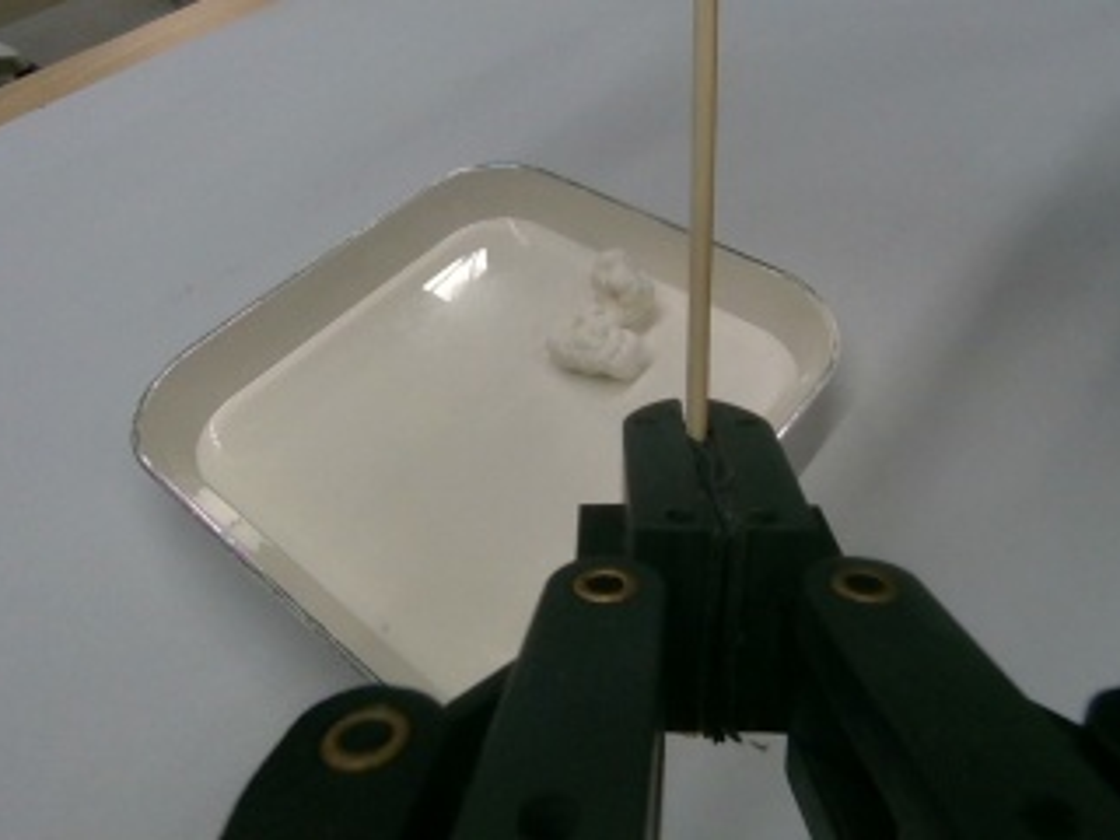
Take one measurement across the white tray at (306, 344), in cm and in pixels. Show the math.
Real size ≈ 15.0 cm
Edge pixels: (271, 586), (630, 207)
Apparent size = √((630 − 271)² + (586 − 207)²) = 522 px
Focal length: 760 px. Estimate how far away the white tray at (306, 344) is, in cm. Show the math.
Depth = focal length × real size ÷ apparent size = 760 × 15.0 ÷ 522 = 21.8 cm
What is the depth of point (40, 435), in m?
0.22
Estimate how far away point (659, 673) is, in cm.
6.2
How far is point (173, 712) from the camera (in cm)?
16.7
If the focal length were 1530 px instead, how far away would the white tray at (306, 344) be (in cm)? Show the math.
Depth = focal length × real size ÷ apparent size = 1530 × 15.0 ÷ 522 = 44.0 cm
